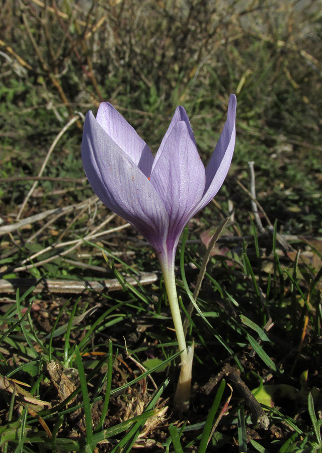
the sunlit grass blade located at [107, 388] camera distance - 13.9 cm.
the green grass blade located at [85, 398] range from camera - 13.2 cm.
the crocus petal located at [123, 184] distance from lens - 12.7 cm.
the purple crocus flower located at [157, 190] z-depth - 13.2 cm.
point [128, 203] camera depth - 13.0 cm.
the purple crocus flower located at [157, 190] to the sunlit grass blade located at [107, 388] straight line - 5.3 cm.
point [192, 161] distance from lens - 12.9 cm.
